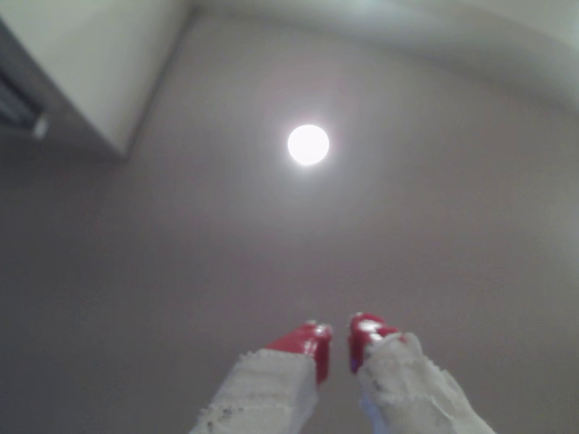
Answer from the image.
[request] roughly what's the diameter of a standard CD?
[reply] A standard CD is 120 mm across.
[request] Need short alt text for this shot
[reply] Red-tipped gripper pointing up at a ceiling light
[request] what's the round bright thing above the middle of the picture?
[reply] A light
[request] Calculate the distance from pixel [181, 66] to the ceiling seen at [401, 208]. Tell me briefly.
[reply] It's about 647mm.
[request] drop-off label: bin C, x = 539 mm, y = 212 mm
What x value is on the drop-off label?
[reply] The label gives x as 539 mm.
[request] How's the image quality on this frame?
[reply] It's soft and grainy, with a dim grey background and one blown-out bright spot.
